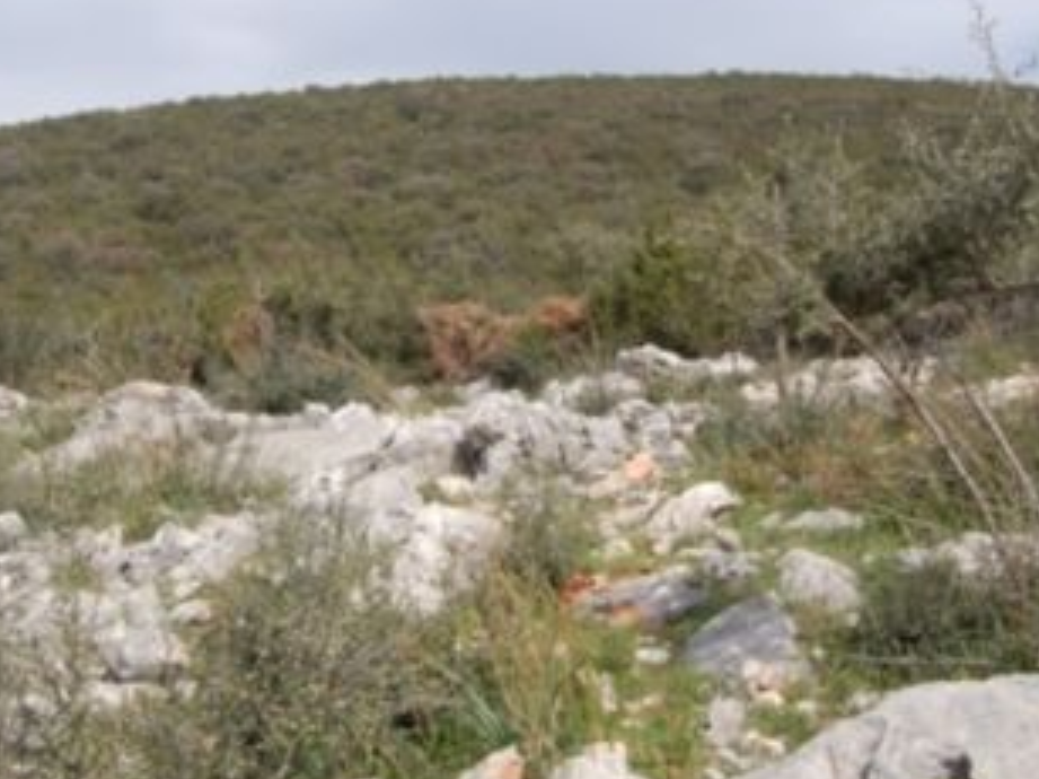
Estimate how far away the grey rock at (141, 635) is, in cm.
573.8
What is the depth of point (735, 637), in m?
5.832
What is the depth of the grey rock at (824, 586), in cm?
639.8
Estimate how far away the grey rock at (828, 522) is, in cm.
766.8
